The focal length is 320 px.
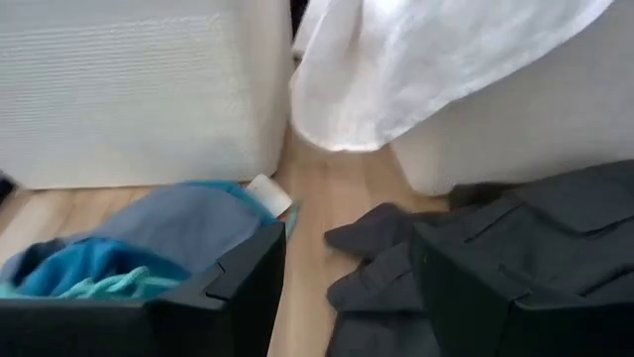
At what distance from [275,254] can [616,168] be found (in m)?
0.312

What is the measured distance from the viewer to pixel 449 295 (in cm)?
7.9

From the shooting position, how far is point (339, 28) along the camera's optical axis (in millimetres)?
290

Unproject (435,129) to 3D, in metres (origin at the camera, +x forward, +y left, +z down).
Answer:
(0.261, -0.094, -0.042)

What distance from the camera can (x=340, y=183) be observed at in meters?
0.368

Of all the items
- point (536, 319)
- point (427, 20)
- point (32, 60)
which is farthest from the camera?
point (32, 60)

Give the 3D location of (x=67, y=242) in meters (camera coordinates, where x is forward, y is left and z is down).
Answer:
(0.298, 0.237, 0.057)

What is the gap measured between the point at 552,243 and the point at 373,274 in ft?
0.423

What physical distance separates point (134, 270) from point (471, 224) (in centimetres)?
26.0

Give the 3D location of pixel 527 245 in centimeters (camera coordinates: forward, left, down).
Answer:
(23.6, -15.4, 4.7)

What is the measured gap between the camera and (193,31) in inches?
9.58

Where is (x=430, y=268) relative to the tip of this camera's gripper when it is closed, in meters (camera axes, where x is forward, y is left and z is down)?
(-0.021, -0.020, 0.005)

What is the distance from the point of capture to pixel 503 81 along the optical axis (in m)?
0.231

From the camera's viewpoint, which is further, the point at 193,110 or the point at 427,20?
the point at 193,110

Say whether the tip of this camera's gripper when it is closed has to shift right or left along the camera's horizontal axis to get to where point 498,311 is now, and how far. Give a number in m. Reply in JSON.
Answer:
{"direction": "right", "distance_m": 0.024}

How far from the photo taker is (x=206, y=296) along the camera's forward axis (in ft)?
0.198

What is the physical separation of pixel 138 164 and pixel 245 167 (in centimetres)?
12.1

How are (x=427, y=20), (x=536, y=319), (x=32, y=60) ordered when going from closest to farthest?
(x=536, y=319), (x=427, y=20), (x=32, y=60)

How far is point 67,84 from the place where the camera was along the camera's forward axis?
0.281m

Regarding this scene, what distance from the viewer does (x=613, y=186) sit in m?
0.235

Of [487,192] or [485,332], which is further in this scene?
[487,192]

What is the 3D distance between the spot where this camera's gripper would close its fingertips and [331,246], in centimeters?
18.6

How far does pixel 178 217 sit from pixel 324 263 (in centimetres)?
13.6

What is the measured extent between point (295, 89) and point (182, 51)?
0.338 feet

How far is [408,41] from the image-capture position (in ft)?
0.670

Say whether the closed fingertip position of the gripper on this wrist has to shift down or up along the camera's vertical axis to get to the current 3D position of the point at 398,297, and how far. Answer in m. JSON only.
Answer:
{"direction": "down", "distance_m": 0.066}

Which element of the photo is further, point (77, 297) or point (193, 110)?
point (193, 110)
